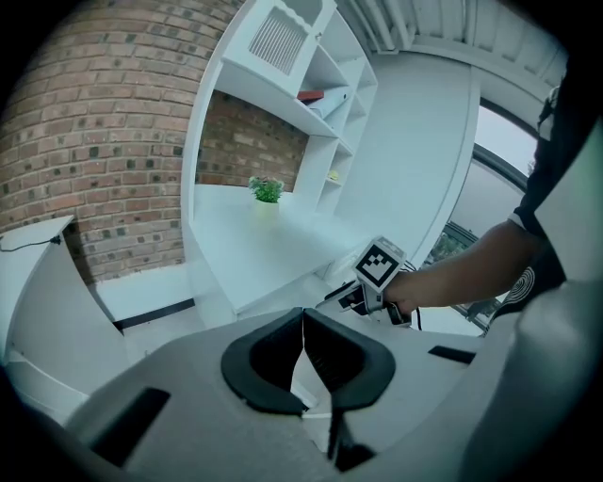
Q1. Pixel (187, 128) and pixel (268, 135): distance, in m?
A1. 0.446 m.

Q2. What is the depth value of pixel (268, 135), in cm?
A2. 72.8 cm.

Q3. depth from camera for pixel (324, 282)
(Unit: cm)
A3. 55.7 cm.

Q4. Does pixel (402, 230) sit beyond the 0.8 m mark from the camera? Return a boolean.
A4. True

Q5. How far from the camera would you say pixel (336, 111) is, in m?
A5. 0.679 m.

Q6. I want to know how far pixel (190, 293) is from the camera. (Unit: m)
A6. 0.786 m.

